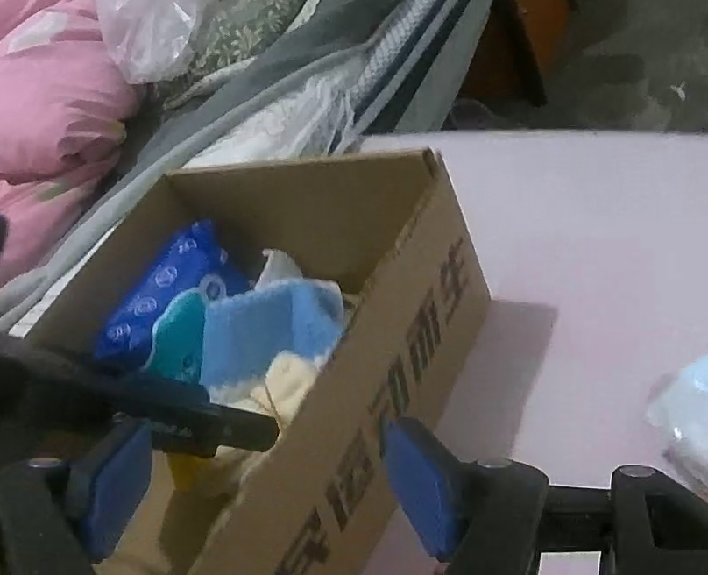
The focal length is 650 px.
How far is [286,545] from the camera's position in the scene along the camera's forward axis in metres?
0.238

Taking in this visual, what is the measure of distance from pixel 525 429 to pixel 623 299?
0.308ft

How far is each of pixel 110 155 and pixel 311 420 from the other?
0.538 meters

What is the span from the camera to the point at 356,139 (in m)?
0.605

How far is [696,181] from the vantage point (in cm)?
37.6

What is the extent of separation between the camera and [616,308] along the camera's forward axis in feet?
1.116

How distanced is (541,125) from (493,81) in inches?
5.81

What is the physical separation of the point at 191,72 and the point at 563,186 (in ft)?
1.495

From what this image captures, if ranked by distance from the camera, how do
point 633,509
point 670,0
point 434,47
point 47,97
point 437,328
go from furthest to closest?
point 670,0, point 434,47, point 47,97, point 437,328, point 633,509

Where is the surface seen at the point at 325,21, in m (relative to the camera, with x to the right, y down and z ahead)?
(-0.025, -0.279, 0.649)

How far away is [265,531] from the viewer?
226mm

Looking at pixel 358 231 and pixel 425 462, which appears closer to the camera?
pixel 425 462

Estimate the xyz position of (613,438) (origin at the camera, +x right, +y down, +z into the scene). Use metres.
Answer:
(0.125, 0.071, 0.289)

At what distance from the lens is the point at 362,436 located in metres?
0.274

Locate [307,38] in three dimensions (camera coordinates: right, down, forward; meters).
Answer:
(-0.043, -0.251, 0.627)

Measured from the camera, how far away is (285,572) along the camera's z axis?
23.9 centimetres

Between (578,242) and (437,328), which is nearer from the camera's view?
(437,328)

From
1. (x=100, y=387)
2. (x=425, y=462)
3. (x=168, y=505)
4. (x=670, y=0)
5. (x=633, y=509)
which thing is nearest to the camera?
(x=633, y=509)

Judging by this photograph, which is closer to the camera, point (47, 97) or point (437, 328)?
point (437, 328)

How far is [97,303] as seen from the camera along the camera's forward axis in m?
0.395

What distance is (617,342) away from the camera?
1.068 ft

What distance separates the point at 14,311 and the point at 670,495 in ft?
1.711

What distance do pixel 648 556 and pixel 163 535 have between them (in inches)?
13.05
